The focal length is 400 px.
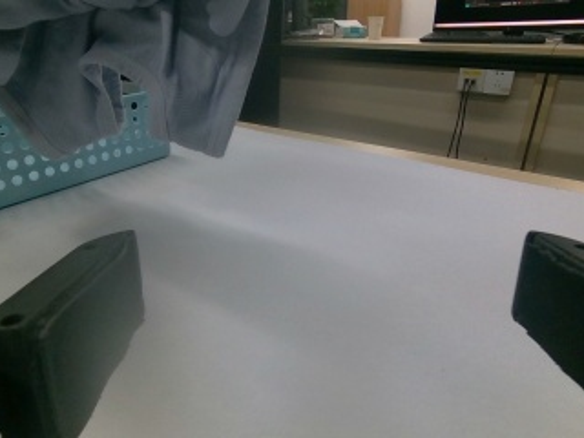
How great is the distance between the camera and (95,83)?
0.290 meters

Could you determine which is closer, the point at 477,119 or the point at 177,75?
the point at 177,75

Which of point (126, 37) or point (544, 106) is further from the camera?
point (544, 106)

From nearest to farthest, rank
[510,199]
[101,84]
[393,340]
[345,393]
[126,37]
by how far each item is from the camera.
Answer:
[345,393]
[393,340]
[126,37]
[101,84]
[510,199]

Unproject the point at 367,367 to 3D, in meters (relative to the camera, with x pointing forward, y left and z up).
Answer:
(0.198, -0.038, -0.074)

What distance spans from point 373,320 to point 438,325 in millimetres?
37

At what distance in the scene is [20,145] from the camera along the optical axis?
0.360 m

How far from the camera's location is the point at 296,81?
171.9 centimetres

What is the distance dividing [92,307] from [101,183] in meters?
0.394

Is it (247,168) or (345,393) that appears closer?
(345,393)

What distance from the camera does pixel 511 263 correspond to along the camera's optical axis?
280mm

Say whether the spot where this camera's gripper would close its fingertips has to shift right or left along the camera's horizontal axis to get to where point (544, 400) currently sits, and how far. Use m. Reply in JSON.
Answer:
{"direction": "right", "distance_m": 0.106}

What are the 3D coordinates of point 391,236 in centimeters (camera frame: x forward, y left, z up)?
(31.7, -7.9, -1.4)

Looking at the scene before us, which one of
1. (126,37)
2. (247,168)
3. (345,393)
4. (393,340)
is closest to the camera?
(345,393)

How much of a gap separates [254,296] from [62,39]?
0.730 feet

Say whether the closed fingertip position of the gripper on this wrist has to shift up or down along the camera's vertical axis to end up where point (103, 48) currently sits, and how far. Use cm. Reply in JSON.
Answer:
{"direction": "up", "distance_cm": 12.2}

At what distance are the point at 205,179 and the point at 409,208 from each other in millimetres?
215

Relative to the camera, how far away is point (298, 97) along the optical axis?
1740mm

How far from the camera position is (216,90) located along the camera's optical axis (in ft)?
0.906

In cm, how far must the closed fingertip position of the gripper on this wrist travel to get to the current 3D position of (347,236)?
20.8

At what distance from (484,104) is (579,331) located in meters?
1.464

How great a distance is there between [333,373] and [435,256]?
0.135 meters

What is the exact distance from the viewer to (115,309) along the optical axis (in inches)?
3.09

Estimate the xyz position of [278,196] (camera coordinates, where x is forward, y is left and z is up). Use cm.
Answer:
(39.0, 1.3, 2.2)

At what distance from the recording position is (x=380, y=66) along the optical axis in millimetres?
1483

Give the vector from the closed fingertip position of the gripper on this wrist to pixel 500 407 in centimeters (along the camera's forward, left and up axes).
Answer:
(6.4, -8.5, -7.8)

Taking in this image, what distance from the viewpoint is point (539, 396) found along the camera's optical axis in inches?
7.13
